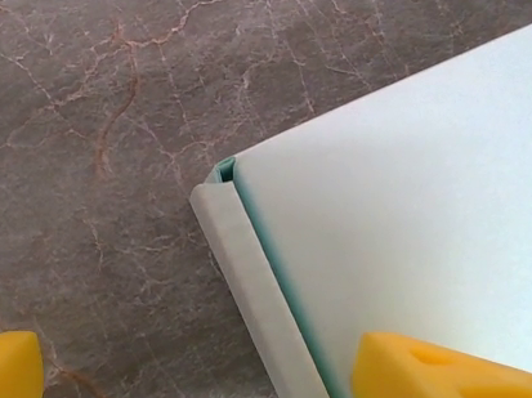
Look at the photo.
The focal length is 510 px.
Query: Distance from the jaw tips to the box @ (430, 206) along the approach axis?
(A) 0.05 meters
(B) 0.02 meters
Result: (B) 0.02 meters
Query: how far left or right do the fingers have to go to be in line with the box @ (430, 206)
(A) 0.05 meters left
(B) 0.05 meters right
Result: (B) 0.05 meters right
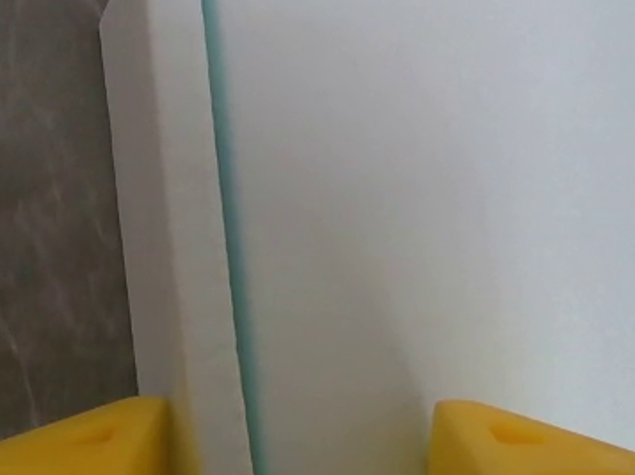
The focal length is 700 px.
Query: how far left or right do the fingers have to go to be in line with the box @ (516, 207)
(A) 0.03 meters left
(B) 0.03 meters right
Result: (B) 0.03 meters right
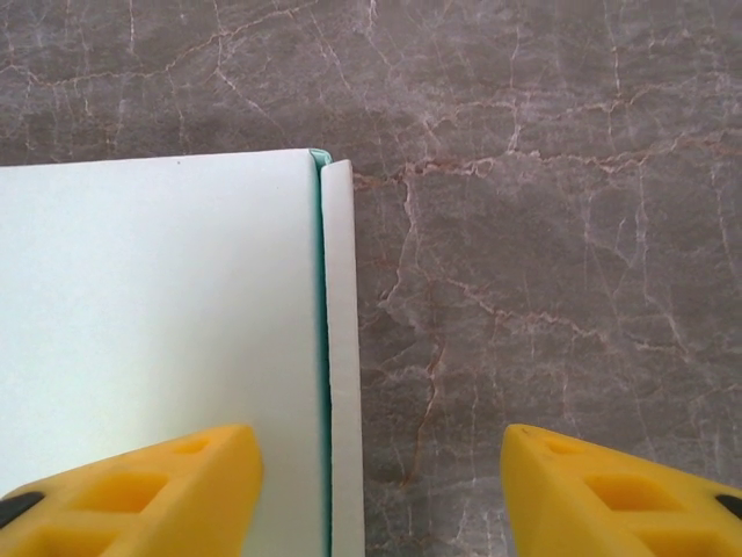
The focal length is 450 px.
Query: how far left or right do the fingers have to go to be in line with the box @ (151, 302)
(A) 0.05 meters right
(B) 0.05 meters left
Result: (B) 0.05 meters left
